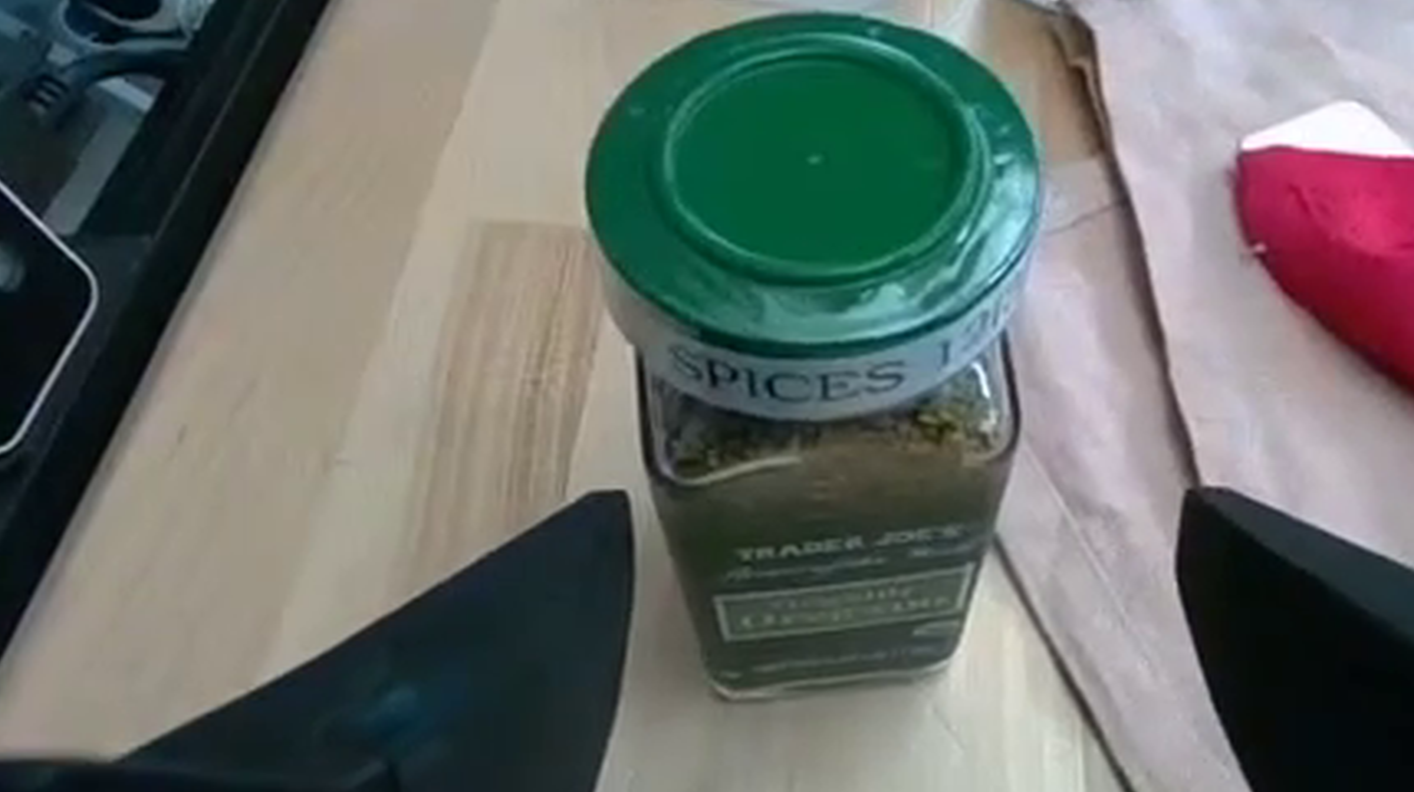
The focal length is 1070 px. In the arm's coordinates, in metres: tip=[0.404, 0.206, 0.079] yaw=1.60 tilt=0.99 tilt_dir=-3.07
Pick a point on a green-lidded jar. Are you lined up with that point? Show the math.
Green-lidded jar: at (813, 156)
Where the gripper would land, going straight down: (899, 765)
Error right in the picture ≈ -0.009 m
Error up in the picture ≈ 0.027 m
Picture right, in the arm's axes = (cos(yaw), sin(yaw)) = (cos(1.60), sin(1.60)) = (-0.029, 1.000)
Picture up, in the arm's axes = (-sin(yaw), cos(yaw)) = (-1.000, -0.029)
Move = error right * picture right + error up * picture up = -0.009 * (-0.029, 1.000) + 0.027 * (-1.000, -0.029) = (-0.027, -0.010) m
Target = tip + move = (0.404, 0.206) + (-0.027, -0.010) = (0.377, 0.196) m
Distance to move = sqrt((-0.027)^2 + (-0.010)^2) = 0.029 m
Lined up (within 0.02 m)? 0.029 >= 0.02, so no
